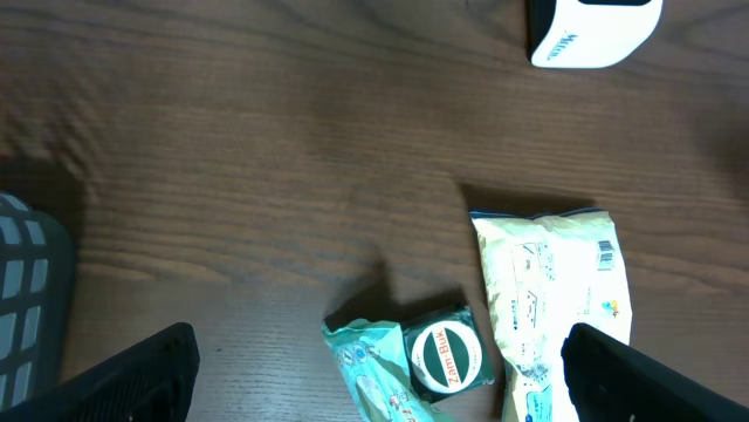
Query: If an object sitting exactly at the photo's centre swapped places with the barcode, which way would that object move, left or right?
a. right
b. left
Result: a.
Query: Scanning the camera image from right to left, does the barcode show up earlier than the gripper?
a. yes
b. no
Result: a.
Query: If the two vertical halves of the frame changed places, would the packet at [552, 261] be found to the right of the centre line?
a. no
b. yes
Result: a.
